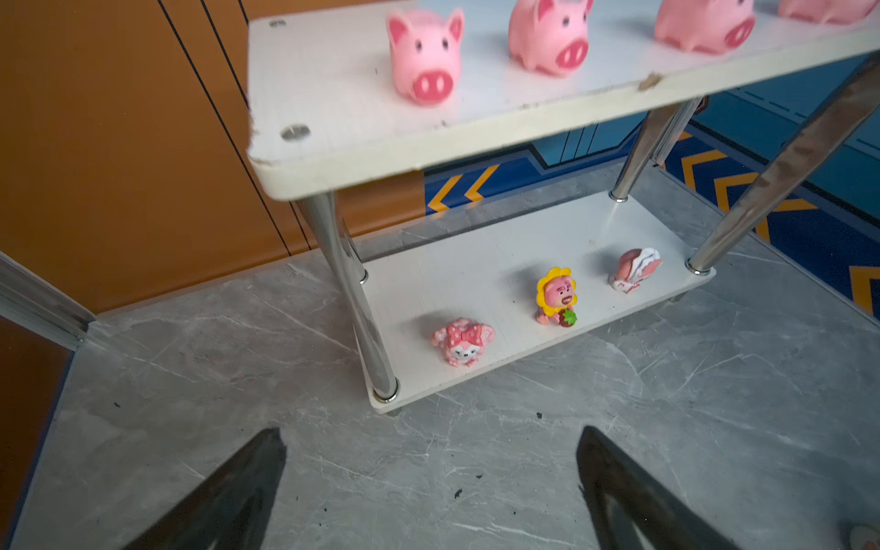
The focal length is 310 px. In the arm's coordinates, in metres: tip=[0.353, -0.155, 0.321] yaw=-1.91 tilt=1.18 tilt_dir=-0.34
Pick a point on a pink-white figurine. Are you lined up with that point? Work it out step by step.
Pink-white figurine: at (463, 342)
Going straight down, the gripper lands at: (429, 525)
Offset right in the image ≈ 0.037 m
Offset up in the image ≈ 0.132 m
Image right, in the arm's axes = (cos(yaw), sin(yaw)) = (cos(-1.91), sin(-1.91)) = (-0.333, -0.943)
Image up, in the arm's axes = (-sin(yaw), cos(yaw)) = (0.943, -0.333)
Move = offset right × image right + offset up × image up = 0.037 × (-0.333, -0.943) + 0.132 × (0.943, -0.333) = (0.112, -0.079) m
New position = tip + move = (0.353, -0.155) + (0.112, -0.079) = (0.465, -0.234) m
Length of the move = √(0.112² + (-0.079)²) = 0.137 m
Lined up (within 0.02 m)? 0.137 ≥ 0.02, so no
